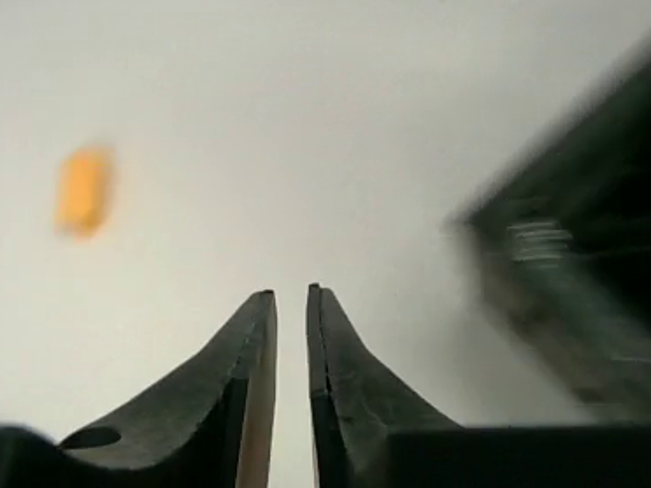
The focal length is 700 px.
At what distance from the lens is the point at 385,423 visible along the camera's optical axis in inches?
3.13

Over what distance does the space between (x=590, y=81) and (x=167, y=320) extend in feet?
0.779

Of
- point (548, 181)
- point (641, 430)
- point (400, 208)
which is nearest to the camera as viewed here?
point (641, 430)

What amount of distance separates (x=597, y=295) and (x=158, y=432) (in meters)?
0.140

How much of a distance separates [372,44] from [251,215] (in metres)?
0.109

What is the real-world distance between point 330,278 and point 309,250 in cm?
1.8

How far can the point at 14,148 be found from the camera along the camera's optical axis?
40.3cm

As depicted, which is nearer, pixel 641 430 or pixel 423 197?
pixel 641 430

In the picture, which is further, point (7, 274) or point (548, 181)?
point (7, 274)

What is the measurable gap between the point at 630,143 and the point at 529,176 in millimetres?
35

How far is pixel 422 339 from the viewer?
1.047 ft

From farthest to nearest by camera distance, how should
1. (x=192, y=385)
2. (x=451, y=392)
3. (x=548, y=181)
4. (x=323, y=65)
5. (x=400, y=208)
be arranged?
(x=323, y=65) > (x=400, y=208) > (x=451, y=392) > (x=548, y=181) > (x=192, y=385)

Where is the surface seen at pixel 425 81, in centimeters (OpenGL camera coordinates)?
(5.0, 8.2, -34.8)

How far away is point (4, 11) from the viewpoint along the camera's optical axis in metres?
0.430

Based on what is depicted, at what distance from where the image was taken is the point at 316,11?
0.373 m

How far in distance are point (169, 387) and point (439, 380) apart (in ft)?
0.769

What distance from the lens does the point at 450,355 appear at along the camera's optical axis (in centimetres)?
31.4

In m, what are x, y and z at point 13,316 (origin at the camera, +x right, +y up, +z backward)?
(-0.170, -0.040, -0.376)

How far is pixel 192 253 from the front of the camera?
0.358 metres

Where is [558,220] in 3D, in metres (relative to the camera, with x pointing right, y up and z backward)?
(0.065, 0.007, -0.194)

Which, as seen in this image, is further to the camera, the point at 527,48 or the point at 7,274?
the point at 7,274

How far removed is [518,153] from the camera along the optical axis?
0.327 metres

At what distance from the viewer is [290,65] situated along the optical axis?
369 millimetres
